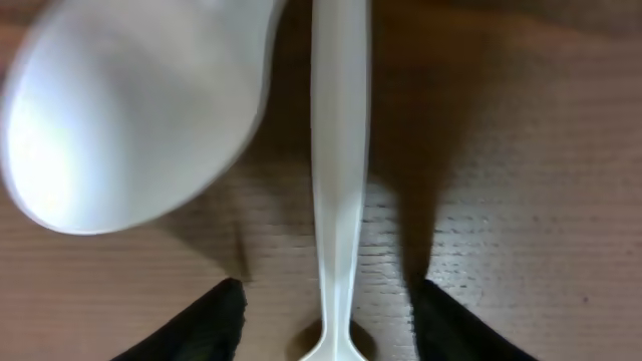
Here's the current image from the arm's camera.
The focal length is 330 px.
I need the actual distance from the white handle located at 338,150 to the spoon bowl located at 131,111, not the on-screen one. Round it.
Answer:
Looks like 4 centimeters.
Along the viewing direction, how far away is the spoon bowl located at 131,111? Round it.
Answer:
It's about 6 centimeters away.
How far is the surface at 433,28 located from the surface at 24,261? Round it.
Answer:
Around 13 centimeters, point to point.
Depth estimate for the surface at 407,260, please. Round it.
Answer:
Roughly 9 centimeters from the viewpoint.
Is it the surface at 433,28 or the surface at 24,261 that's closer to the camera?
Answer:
The surface at 433,28 is closest.
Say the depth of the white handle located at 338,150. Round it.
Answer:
Depth: 7 centimeters.
